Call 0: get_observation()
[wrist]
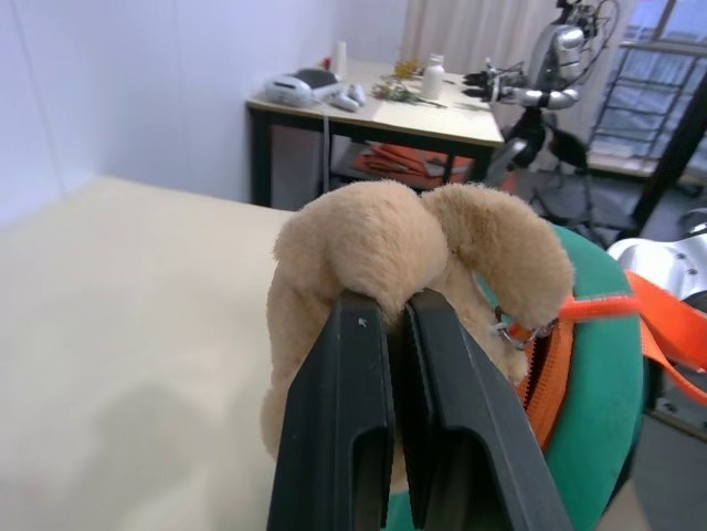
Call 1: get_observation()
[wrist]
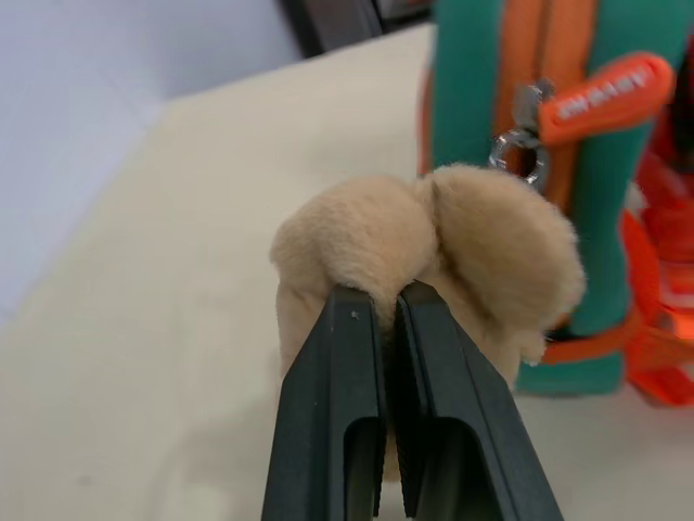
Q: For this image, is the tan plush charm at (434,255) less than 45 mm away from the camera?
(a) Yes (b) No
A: (b)
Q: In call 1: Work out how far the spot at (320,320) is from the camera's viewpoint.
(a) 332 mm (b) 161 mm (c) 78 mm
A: (c)
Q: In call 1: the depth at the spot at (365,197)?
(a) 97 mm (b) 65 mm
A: (a)
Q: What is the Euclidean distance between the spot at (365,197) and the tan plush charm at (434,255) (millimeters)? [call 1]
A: 22 mm.
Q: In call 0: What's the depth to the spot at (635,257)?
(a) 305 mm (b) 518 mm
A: (a)
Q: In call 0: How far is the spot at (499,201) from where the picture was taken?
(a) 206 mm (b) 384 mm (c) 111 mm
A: (c)
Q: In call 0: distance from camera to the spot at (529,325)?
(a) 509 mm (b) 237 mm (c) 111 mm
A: (c)
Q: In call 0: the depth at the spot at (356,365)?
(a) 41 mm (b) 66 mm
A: (b)
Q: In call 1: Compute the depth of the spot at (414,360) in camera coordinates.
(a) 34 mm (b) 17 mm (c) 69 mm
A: (c)
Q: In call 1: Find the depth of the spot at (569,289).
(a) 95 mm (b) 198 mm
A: (a)
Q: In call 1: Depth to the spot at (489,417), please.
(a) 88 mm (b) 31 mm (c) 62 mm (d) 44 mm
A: (c)
